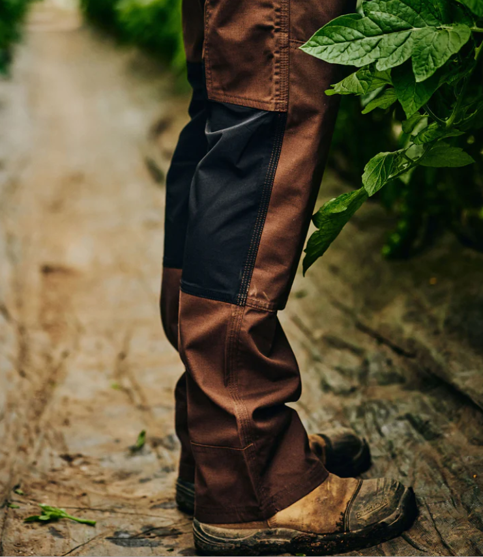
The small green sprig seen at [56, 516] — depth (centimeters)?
Somewhere near 129.9 centimeters.
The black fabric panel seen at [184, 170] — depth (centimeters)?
Somewhere near 127.7 centimeters.
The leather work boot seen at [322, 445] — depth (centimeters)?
Somewhere near 134.7 centimeters.
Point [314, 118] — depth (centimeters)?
Somewhere near 114.1 centimeters.
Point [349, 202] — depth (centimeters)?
Somewhere near 114.3 centimeters.
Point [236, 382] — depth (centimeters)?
Somewhere near 117.7 centimeters.
